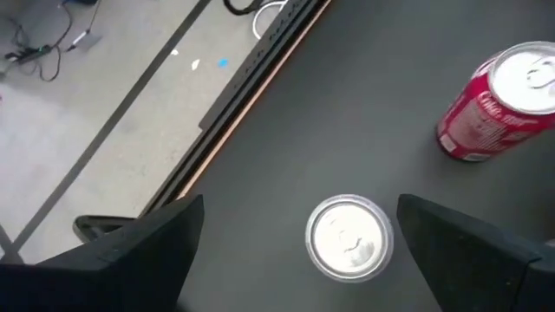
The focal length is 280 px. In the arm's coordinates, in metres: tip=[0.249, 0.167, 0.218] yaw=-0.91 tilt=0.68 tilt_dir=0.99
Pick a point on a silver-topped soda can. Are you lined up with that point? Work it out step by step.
Silver-topped soda can: pixel (349, 236)
Spot straight below the gripper: (330, 222)
Gap right in the picture ≈ 0.013 m
Gap up in the picture ≈ -0.010 m
Picture right, in the arm's axes = (cos(yaw), sin(yaw)) = (cos(-0.91), sin(-0.91)) = (0.614, -0.790)
Picture up, in the arm's axes = (-sin(yaw), cos(yaw)) = (0.790, 0.614)
Move = gap right · picture right + gap up · picture up = 0.013 · (0.614, -0.790) + (-0.010) · (0.790, 0.614) = (0.000, -0.016) m
New position = tip + move = (0.249, 0.167) + (0.000, -0.016) = (0.249, 0.151) m
Length of the move = √(0.000² + (-0.016)²) = 0.016 m
Lined up (within 0.02 m)? 0.016 < 0.02, so yes
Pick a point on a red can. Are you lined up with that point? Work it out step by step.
Red can: pixel (499, 103)
Spot straight below the gripper: (330, 222)
Gap right in the picture ≈ 0.122 m
Gap up in the picture ≈ 0.079 m
Picture right, in the arm's axes = (cos(yaw), sin(yaw)) = (cos(-0.91), sin(-0.91)) = (0.614, -0.790)
Picture up, in the arm's axes = (-sin(yaw), cos(yaw)) = (0.790, 0.614)
Move = gap right · picture right + gap up · picture up = 0.122 · (0.614, -0.790) + 0.079 · (0.790, 0.614) = (0.137, -0.048) m
New position = tip + move = (0.249, 0.167) + (0.137, -0.048) = (0.386, 0.119) m
Length of the move = √(0.137² + (-0.048)²) = 0.145 m
Lined up (within 0.02 m)? 0.145 ≥ 0.02, so no
